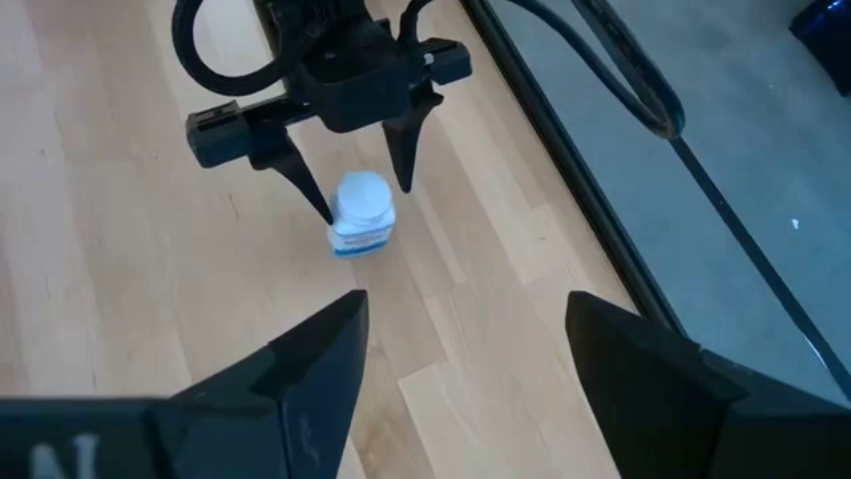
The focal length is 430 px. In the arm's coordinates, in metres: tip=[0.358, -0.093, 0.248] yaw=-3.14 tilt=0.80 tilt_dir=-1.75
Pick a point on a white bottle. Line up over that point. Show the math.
White bottle: at (362, 204)
Spot straight below the gripper: (378, 392)
Offset right in the picture ~ -0.026 m
Offset up in the picture ~ 0.120 m
Picture right, in the arm's axes = (cos(yaw), sin(yaw)) = (cos(-3.14), sin(-3.14)) = (-1.000, -0.002)
Picture up, in the arm's axes = (-sin(yaw), cos(yaw)) = (0.002, -1.000)
Move = offset right * picture right + offset up * picture up = -0.026 * (-1.000, -0.002) + 0.120 * (0.002, -1.000) = (0.026, -0.120) m
Goal = tip + move = (0.358, -0.093) + (0.026, -0.120) = (0.384, -0.213) m
Length of the move = sqrt(0.026**2 + (-0.120)**2) = 0.123 m
Lined up before moving (within 0.02 m)? 0.123 >= 0.02, so no
